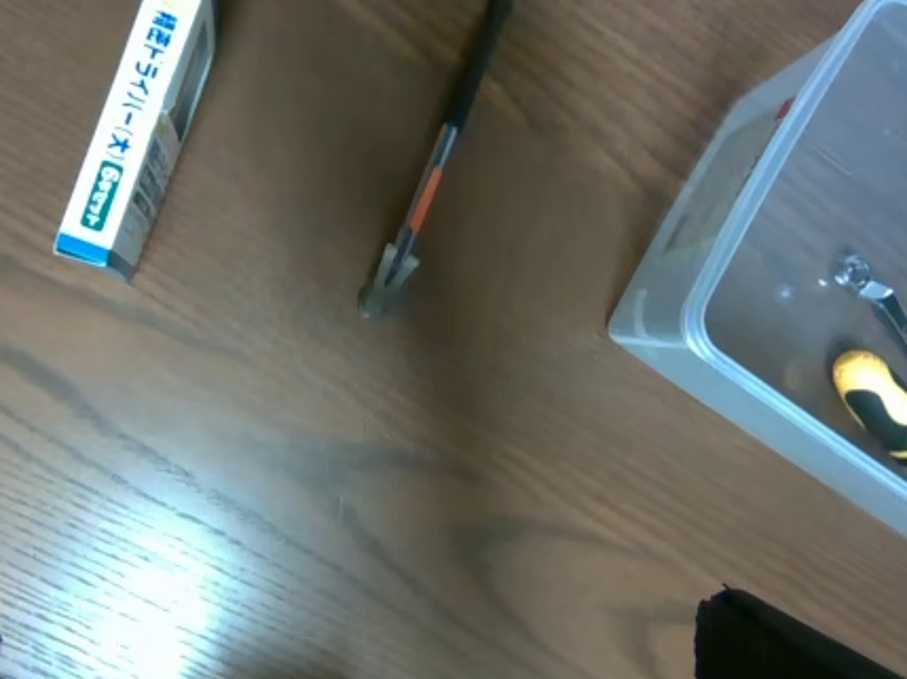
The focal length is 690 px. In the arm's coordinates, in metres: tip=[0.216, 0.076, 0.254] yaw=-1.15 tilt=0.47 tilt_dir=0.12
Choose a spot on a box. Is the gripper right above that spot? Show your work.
Box: at (172, 43)
Going straight down, the gripper lands at: (281, 442)
Gap right in the picture ≈ -0.049 m
Gap up in the picture ≈ 0.168 m
Picture right, in the arm's axes = (cos(yaw), sin(yaw)) = (cos(-1.15), sin(-1.15)) = (0.408, -0.913)
Picture up, in the arm's axes = (-sin(yaw), cos(yaw)) = (0.913, 0.408)
Move = gap right * picture right + gap up * picture up = -0.049 * (0.408, -0.913) + 0.168 * (0.913, 0.408) = (0.133, 0.113) m
Target = tip + move = (0.216, 0.076) + (0.133, 0.113) = (0.349, 0.189) m
Length of the move = sqrt(0.133^2 + 0.113^2) = 0.175 m
Lined up (within 0.02 m)? 0.175 >= 0.02, so no
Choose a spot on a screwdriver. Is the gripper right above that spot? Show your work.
Screwdriver: at (876, 398)
Going straight down, the gripper lands at: (281, 442)
Gap right in the picture ≈ 0.329 m
Gap up in the picture ≈ 0.027 m
Picture right, in the arm's axes = (cos(yaw), sin(yaw)) = (cos(-1.15), sin(-1.15)) = (0.408, -0.913)
Picture up, in the arm's axes = (-sin(yaw), cos(yaw)) = (0.913, 0.408)
Move = gap right * picture right + gap up * picture up = 0.329 * (0.408, -0.913) + 0.027 * (0.913, 0.408) = (0.159, -0.289) m
Target = tip + move = (0.216, 0.076) + (0.159, -0.289) = (0.375, -0.213) m
Length of the move = sqrt(0.159^2 + (-0.289)^2) = 0.330 m
Lined up (within 0.02 m)? 0.330 >= 0.02, so no
